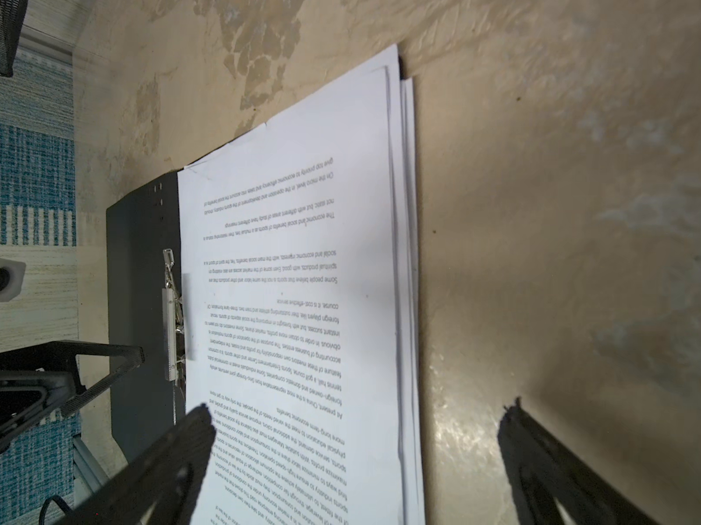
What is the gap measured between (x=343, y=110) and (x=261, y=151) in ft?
0.232

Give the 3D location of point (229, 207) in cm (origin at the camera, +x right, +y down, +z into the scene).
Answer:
(-9.1, -3.9, 22.4)

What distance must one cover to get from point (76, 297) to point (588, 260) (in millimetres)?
844

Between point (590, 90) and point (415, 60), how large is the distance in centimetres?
6.9

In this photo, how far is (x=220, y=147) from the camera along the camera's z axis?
0.236 meters

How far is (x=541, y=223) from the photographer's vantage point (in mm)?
102

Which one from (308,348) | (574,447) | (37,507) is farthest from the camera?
(37,507)

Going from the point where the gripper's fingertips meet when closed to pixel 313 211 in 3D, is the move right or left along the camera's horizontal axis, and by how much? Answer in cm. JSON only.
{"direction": "left", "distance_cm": 2.2}

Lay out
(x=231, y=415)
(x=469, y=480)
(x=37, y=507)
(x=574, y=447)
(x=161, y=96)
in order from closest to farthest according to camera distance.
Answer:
1. (x=574, y=447)
2. (x=469, y=480)
3. (x=231, y=415)
4. (x=161, y=96)
5. (x=37, y=507)

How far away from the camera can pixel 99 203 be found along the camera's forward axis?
1.539ft

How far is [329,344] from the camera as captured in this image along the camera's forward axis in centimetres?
16.3

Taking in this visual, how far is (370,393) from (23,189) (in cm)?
79.4

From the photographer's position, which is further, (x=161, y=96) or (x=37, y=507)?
(x=37, y=507)

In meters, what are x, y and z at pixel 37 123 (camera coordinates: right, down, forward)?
(-0.621, -0.260, 0.596)

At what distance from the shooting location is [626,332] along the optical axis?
0.089 m

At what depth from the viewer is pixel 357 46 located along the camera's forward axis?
0.150m

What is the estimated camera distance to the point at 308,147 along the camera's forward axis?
0.562 feet

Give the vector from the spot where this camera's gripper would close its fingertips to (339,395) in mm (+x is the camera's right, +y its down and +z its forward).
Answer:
(-7, 17, 64)

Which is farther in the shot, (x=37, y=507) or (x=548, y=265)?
(x=37, y=507)

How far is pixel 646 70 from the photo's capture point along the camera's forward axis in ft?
0.277

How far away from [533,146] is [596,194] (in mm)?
25

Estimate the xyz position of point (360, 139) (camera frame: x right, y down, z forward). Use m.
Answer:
(0.005, -0.058, 0.148)

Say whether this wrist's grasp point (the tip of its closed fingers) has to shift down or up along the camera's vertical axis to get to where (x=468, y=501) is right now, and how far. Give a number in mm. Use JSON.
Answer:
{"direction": "down", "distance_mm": 41}

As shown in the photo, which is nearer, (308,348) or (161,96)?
(308,348)

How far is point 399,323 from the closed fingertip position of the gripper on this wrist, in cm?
5.3

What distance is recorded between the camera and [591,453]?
0.310 feet
